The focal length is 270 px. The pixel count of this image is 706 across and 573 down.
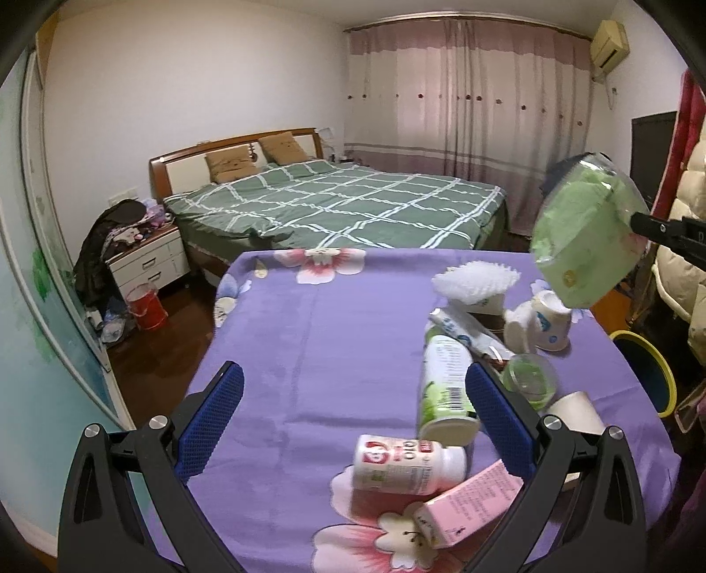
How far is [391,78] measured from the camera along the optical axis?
2484 millimetres

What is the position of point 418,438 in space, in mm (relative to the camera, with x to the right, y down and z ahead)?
(58, 126, 201)

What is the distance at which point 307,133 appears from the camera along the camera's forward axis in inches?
105.06

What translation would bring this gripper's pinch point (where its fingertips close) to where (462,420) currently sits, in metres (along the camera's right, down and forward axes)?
(0.086, 0.065, 0.048)

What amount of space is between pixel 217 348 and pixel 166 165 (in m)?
2.08

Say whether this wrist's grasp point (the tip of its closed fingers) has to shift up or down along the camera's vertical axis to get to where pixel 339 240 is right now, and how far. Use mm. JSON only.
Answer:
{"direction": "up", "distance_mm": 221}

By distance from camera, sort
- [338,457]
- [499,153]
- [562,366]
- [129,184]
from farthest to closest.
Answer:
[499,153] > [129,184] > [562,366] > [338,457]

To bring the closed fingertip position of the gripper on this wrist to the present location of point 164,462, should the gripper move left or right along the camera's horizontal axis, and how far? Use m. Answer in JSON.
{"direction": "left", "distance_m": 0.047}

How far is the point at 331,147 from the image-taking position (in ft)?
10.10

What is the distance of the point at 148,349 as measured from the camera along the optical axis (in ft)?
4.19

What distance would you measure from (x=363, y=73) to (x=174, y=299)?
329.9 cm

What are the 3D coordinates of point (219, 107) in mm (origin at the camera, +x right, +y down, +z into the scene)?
(-1168, -1639, 1808)

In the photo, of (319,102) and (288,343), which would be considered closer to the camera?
(288,343)

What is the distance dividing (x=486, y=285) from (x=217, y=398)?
30.1 centimetres

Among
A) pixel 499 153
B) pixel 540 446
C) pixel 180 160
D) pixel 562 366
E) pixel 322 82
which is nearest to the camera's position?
pixel 540 446

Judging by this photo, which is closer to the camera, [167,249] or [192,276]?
[167,249]

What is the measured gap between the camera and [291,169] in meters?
2.22

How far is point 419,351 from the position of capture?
12.44 inches

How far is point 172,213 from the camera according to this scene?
1630 millimetres

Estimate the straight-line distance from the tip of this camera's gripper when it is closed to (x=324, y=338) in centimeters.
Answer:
21.4

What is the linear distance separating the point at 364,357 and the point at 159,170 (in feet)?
7.18

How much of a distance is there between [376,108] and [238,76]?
1707mm

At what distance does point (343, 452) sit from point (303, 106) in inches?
127.56

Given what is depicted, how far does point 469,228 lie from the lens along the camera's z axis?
1095 mm

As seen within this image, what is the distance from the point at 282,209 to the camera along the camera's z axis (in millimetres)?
1395

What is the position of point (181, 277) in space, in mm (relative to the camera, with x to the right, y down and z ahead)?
(-1256, -101, 1743)

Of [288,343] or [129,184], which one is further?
[129,184]
